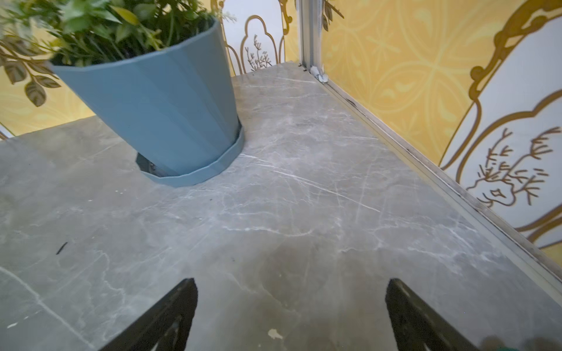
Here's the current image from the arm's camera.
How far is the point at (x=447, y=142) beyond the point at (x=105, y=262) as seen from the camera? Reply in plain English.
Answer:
Behind the point at (x=105, y=262), at a greater camera distance, sits the point at (x=447, y=142), by 7.0 cm.
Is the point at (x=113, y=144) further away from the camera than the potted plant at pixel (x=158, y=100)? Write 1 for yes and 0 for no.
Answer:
1
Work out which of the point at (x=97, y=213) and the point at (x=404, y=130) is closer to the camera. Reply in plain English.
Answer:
Between the point at (x=97, y=213) and the point at (x=404, y=130), the one closer to the camera is the point at (x=97, y=213).
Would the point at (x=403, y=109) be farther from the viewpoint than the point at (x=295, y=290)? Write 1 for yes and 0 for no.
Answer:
1
